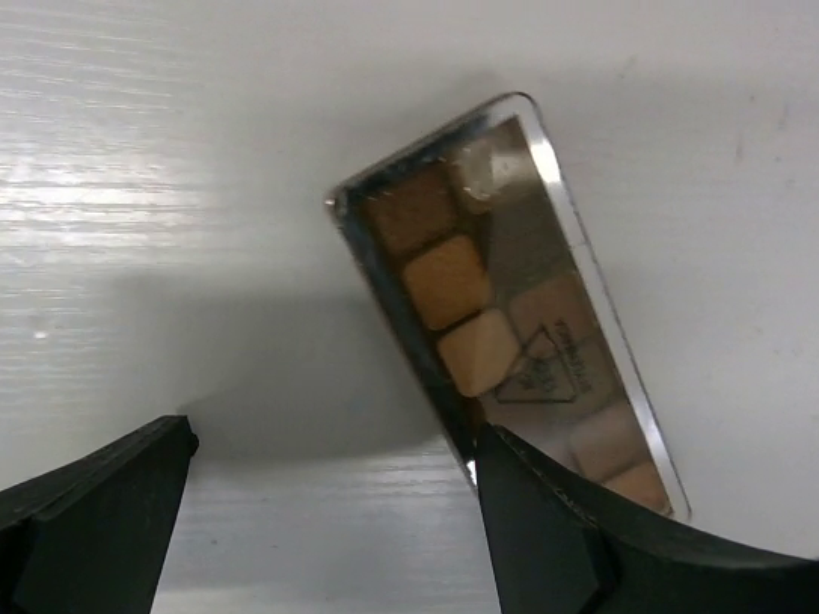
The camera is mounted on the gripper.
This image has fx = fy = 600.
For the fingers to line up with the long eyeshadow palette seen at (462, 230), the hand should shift 3 cm right.
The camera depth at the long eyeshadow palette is 12 cm.
